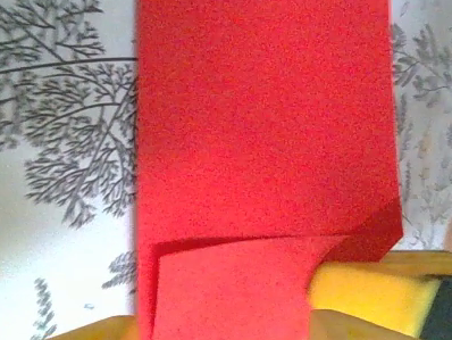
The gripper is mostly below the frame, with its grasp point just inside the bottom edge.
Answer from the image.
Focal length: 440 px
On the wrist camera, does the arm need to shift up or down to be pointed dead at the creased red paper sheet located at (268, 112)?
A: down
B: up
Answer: B
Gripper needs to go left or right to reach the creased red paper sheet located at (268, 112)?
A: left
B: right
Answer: B
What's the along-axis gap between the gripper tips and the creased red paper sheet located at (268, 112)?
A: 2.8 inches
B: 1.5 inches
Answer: A
